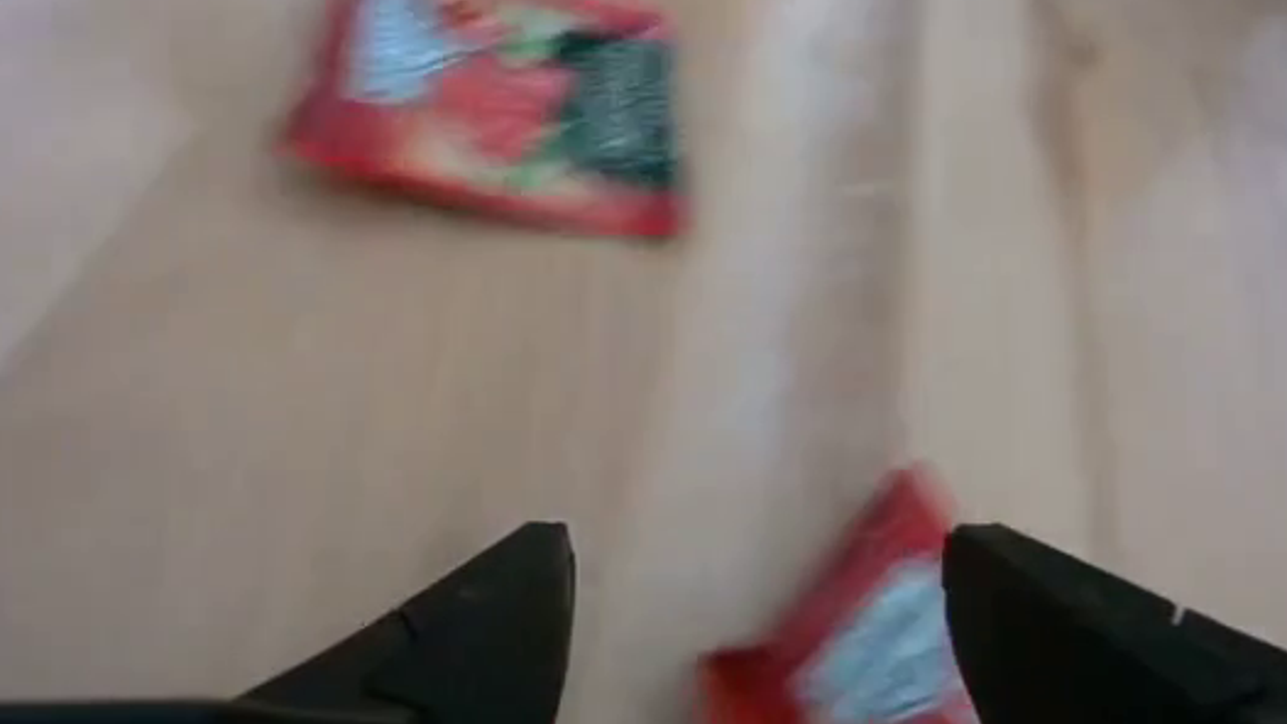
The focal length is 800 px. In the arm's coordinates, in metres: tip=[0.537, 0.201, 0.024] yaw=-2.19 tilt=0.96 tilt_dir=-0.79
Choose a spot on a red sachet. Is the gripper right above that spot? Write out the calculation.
Red sachet: at (877, 671)
Where the gripper would land: (732, 573)
Gap right in the picture ≈ 0.019 m
Gap up in the picture ≈ -0.015 m
Picture right, in the arm's axes = (cos(yaw), sin(yaw)) = (cos(-2.19), sin(-2.19)) = (-0.580, -0.814)
Picture up, in the arm's axes = (-sin(yaw), cos(yaw)) = (0.814, -0.580)
Move = gap right × picture right + gap up × picture up = 0.019 × (-0.580, -0.814) + (-0.015) × (0.814, -0.580) = (-0.023, -0.007) m
Goal = tip + move = (0.537, 0.201) + (-0.023, -0.007) = (0.514, 0.194) m
Distance to move = √((-0.023)² + (-0.007)²) = 0.024 m
Lined up (within 0.02 m)? 0.024 ≥ 0.02, so no
